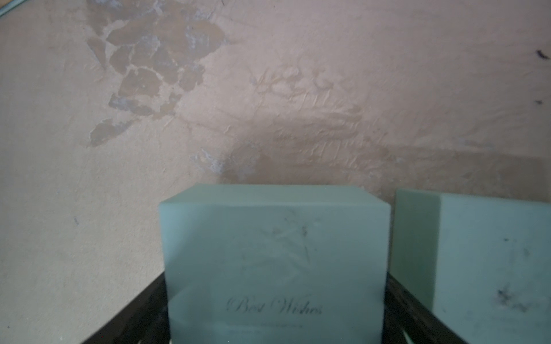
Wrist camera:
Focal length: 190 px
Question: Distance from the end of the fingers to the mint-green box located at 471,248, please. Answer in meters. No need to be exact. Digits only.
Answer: 0.09

